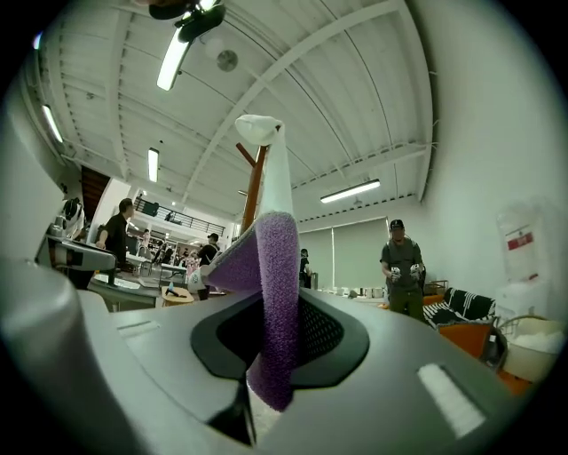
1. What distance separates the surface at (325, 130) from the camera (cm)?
157.3 centimeters.
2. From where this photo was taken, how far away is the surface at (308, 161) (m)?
2.156 meters.
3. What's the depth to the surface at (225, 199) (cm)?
355.9 centimeters.
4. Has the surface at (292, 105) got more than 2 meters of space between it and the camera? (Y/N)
N.
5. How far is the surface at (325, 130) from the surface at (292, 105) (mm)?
558 millimeters.
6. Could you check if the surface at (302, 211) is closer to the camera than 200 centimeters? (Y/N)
N.
